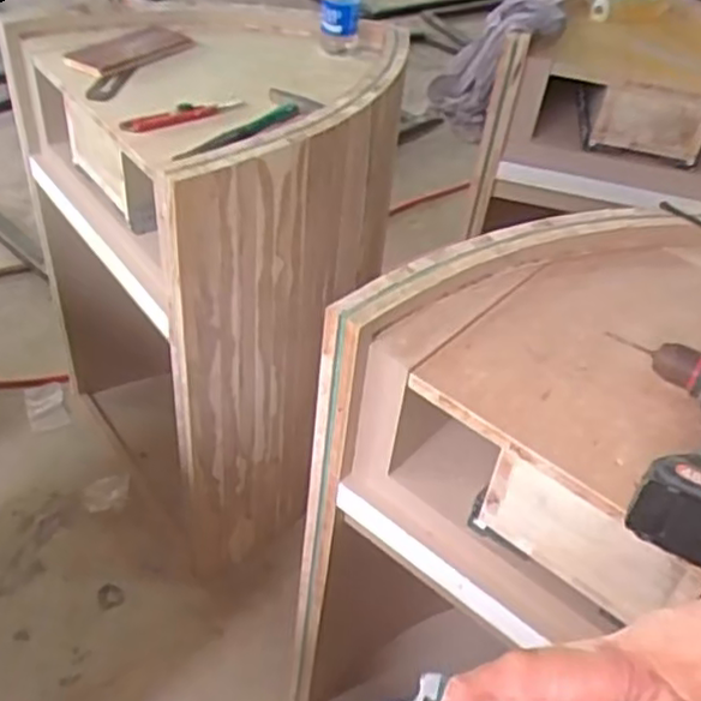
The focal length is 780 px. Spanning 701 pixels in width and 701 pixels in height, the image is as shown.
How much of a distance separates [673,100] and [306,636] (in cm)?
125.1

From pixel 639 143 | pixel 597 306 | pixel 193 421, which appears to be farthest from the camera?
pixel 639 143

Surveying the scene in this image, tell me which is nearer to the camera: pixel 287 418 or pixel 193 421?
pixel 193 421

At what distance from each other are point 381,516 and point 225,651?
761 mm

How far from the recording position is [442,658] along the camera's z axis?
1.510m

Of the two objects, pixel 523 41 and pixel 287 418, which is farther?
pixel 523 41

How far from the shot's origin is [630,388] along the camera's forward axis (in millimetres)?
791

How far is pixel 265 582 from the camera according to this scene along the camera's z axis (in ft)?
5.310

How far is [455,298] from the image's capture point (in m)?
0.863

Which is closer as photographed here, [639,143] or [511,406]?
[511,406]

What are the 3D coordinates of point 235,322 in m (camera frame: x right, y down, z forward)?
(-0.176, -0.043, 1.197)

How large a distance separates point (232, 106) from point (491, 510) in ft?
2.686

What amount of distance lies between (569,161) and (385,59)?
47.8 centimetres

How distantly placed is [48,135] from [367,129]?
2.099 ft

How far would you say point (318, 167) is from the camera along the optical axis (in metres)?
1.186

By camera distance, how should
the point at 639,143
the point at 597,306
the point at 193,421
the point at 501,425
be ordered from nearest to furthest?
the point at 501,425 → the point at 597,306 → the point at 193,421 → the point at 639,143

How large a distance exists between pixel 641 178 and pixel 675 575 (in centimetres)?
121.9

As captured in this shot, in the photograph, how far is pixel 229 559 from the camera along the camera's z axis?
5.223ft

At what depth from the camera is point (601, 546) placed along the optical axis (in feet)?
2.297

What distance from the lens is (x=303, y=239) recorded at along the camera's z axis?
1.247 metres

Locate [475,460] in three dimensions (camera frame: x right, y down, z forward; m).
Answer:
(0.142, 0.124, 0.877)

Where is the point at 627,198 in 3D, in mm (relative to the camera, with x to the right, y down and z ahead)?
(617, -339, 1712)

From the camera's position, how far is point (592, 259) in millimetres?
975
